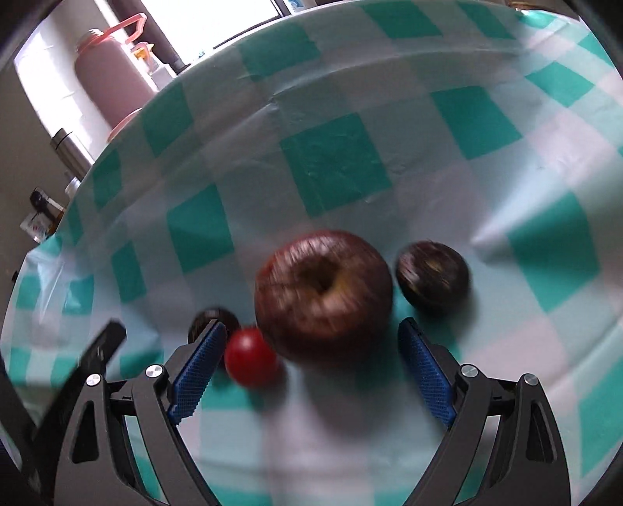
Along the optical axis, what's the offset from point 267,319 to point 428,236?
Depth difference is 1.4 inches.

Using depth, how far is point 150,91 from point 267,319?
Approximately 20.3 inches.

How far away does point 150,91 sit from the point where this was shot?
Roughly 12.0 inches.

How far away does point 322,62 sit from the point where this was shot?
Estimated at 5.3 inches.

